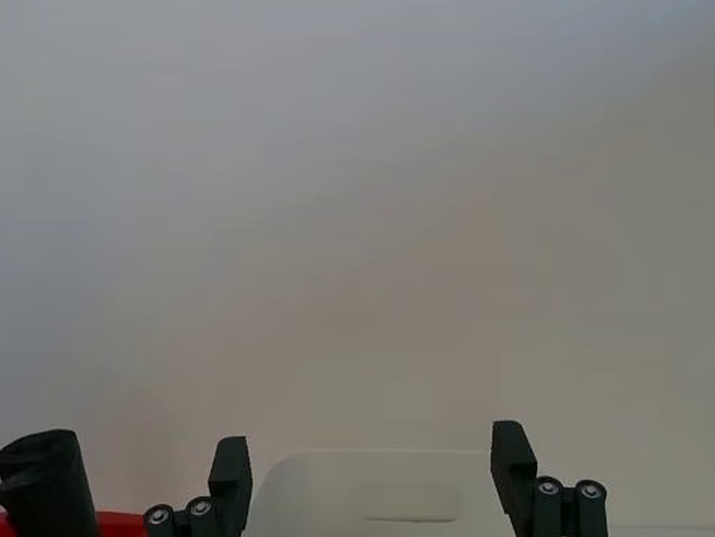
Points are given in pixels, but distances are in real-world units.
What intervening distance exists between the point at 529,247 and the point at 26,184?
416 millimetres

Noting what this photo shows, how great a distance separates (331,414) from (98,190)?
0.893 feet

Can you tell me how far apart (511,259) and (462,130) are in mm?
107

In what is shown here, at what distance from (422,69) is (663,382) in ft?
1.019

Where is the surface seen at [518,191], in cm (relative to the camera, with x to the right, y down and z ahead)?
(12.2, -5.8, 44.9)

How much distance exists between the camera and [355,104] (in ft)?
1.466

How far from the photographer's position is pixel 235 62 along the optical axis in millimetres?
450

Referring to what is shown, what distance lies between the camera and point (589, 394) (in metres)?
0.481

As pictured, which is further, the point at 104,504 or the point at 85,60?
the point at 104,504

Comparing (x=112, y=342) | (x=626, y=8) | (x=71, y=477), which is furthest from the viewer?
(x=112, y=342)

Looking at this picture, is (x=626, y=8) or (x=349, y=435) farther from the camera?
(x=349, y=435)

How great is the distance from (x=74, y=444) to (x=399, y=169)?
29.6cm

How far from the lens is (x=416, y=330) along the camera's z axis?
48.5 centimetres

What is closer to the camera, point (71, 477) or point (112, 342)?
point (71, 477)

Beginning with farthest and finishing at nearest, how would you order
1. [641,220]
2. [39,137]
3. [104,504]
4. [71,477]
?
[104,504] > [39,137] > [641,220] > [71,477]

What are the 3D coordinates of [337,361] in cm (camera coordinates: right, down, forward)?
(-1.6, 7.8, 50.0)

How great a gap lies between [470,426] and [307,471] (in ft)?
0.486

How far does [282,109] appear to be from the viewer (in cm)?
45.4

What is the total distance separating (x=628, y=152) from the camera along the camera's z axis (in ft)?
1.419

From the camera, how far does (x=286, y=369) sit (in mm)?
508

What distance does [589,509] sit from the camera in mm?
139

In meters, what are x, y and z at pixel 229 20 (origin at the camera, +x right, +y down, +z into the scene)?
(-0.096, -0.187, 0.443)

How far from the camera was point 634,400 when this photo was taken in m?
0.478
